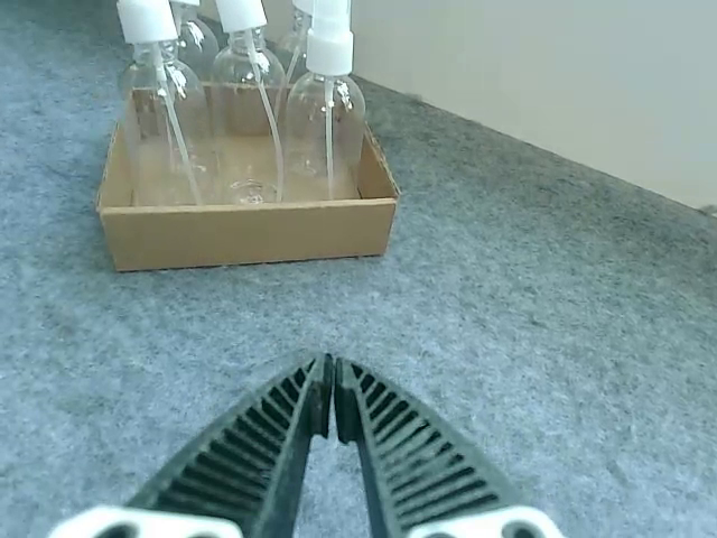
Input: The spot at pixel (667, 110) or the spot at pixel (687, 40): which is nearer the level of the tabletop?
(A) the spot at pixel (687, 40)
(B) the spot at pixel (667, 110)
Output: B
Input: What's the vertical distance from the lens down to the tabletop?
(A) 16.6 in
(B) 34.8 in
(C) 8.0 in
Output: C
